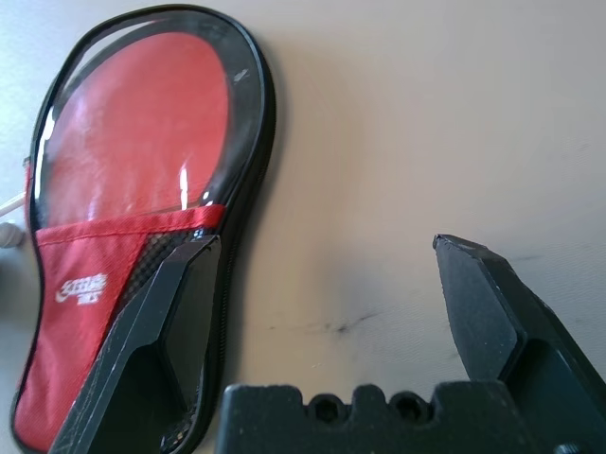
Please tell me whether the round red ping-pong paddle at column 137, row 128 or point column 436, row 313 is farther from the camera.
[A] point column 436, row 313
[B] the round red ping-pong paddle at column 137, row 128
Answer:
B
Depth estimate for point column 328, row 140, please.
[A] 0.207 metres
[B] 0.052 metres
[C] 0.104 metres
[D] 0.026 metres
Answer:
A
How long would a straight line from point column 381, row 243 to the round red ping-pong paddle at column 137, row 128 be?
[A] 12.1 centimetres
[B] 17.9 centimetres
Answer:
B
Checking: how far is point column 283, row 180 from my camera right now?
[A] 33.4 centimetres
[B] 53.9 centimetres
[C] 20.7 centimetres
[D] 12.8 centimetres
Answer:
C
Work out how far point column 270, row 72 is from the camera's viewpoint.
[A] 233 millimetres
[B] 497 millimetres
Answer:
A
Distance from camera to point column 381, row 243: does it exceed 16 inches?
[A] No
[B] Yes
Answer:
A
